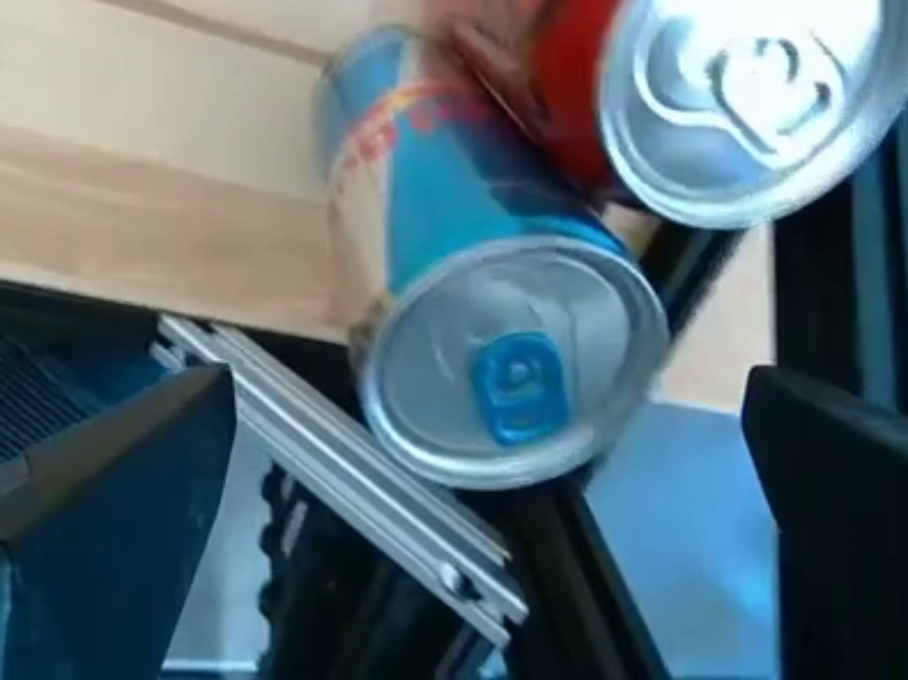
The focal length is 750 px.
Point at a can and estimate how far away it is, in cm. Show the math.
Pixel: (509, 338)
Edges: (351, 355), (559, 177)
Size in pixels = sqrt((559 - 351)^2 + (355 - 177)^2) = 274 px
True size: about 4.6 cm
Distance = focal length * true size / size in pixels = 750 * 4.6 / 274 = 12.6 cm
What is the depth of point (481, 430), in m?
0.126
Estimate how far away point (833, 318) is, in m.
0.133
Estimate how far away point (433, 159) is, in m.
0.135
